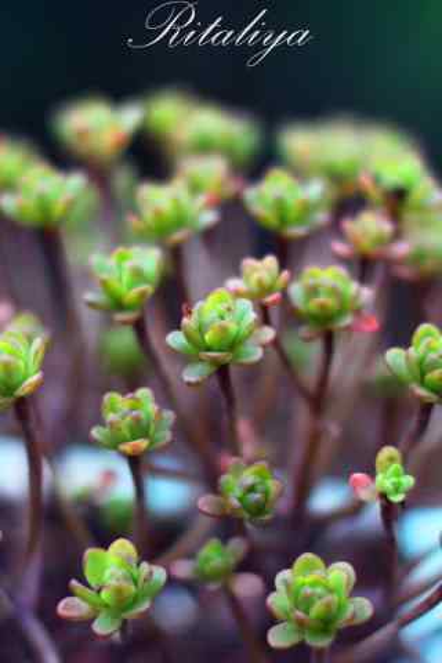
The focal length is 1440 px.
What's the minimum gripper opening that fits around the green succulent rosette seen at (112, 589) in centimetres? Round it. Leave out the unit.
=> 2
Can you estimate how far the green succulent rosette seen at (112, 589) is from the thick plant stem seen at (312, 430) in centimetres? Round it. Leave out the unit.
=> 8
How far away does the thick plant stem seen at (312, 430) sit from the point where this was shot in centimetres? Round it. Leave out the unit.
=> 33
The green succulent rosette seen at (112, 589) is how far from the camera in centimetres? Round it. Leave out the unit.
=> 28
